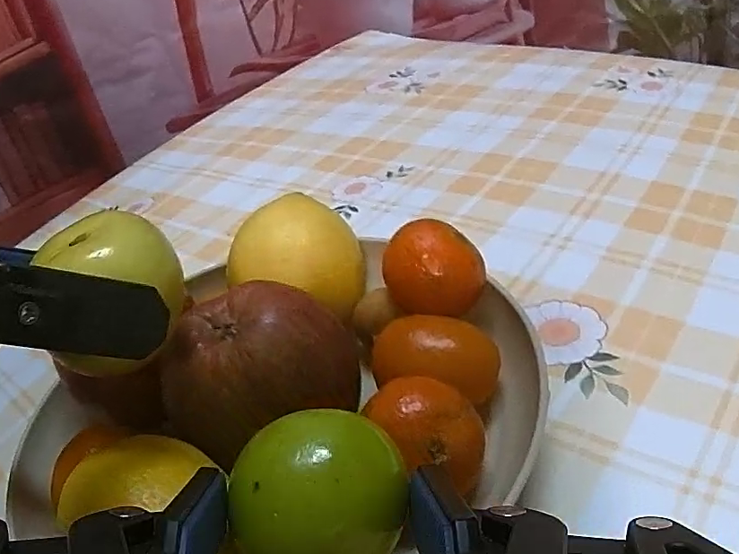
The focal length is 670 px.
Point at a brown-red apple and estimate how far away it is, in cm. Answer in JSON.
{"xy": [260, 385], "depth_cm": 19.6}
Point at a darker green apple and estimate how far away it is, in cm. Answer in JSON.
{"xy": [318, 506], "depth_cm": 12.9}
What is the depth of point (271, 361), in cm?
19.6
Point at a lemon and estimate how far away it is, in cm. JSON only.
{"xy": [296, 250], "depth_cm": 24.8}
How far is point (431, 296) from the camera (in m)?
0.23
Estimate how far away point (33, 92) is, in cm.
66.3
